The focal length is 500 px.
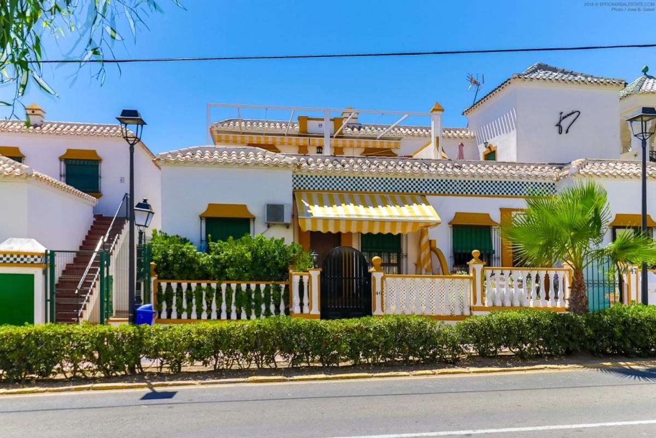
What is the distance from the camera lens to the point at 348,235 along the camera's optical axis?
16203mm

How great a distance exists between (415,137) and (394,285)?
15.3 m

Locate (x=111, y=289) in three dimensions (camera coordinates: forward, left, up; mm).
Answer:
(13922, 6020, -1956)

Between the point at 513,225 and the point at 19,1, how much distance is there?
982 cm

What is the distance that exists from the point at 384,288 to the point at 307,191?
14.1ft

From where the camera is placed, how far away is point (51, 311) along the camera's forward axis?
11641 mm

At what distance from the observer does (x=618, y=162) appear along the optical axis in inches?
661

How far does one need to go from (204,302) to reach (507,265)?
9777 millimetres

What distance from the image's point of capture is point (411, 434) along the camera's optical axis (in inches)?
237

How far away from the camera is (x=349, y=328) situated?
387 inches

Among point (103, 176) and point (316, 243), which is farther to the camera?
point (103, 176)

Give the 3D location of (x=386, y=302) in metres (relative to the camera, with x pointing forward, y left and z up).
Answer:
(13.09, -1.54, -2.18)

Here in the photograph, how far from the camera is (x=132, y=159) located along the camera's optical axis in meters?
9.74

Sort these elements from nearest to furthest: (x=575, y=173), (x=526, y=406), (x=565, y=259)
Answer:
(x=526, y=406) → (x=565, y=259) → (x=575, y=173)

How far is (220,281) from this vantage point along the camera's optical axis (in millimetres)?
12688

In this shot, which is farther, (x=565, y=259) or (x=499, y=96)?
(x=499, y=96)

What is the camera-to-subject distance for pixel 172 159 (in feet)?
48.7

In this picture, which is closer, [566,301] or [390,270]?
[566,301]

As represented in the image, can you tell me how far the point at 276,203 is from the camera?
15195 millimetres

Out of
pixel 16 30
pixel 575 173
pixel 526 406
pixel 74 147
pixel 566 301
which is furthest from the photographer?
pixel 74 147

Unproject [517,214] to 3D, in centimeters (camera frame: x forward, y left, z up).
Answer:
(1276, -483, 10)

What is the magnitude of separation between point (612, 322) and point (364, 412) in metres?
6.62

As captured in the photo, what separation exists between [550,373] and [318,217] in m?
7.17
